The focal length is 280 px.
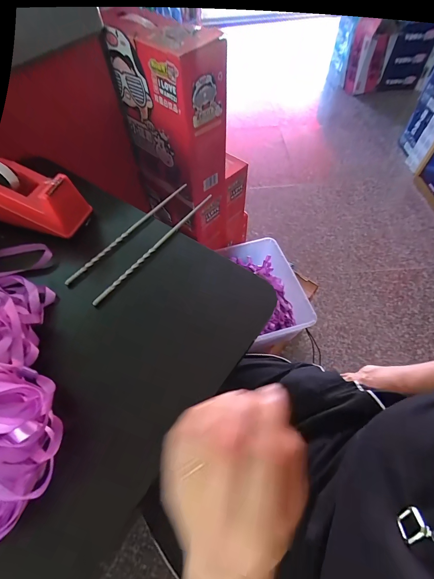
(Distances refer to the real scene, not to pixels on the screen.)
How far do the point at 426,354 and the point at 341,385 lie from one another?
38.07 inches

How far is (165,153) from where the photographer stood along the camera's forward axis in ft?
1.969

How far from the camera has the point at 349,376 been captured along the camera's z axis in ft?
1.381

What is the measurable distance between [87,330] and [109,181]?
58.6cm

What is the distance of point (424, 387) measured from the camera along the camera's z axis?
0.375m

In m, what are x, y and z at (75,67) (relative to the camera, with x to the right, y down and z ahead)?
(-0.289, -0.452, 0.571)

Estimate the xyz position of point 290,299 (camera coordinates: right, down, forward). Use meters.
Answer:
(0.206, 0.029, 0.788)

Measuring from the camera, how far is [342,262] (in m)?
1.365

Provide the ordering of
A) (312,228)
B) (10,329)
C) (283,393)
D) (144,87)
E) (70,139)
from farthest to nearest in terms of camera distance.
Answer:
(312,228) → (70,139) → (144,87) → (10,329) → (283,393)

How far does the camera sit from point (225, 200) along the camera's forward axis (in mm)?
770

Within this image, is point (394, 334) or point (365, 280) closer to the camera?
point (394, 334)

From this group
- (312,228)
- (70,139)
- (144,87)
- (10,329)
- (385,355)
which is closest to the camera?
(10,329)

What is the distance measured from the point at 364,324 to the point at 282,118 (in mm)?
1670

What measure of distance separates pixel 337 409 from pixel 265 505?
0.272m

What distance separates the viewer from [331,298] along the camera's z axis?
123.0cm

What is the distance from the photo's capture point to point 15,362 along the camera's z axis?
260 mm

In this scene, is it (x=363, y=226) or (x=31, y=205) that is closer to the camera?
(x=31, y=205)

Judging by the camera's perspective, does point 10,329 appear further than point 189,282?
No

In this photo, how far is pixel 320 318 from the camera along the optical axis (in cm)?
116.8

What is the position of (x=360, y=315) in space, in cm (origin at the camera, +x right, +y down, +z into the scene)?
(60.8, 11.1, 118.8)

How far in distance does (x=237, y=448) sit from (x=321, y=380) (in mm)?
309

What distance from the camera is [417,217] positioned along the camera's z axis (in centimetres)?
159.2

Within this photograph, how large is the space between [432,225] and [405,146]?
841 millimetres
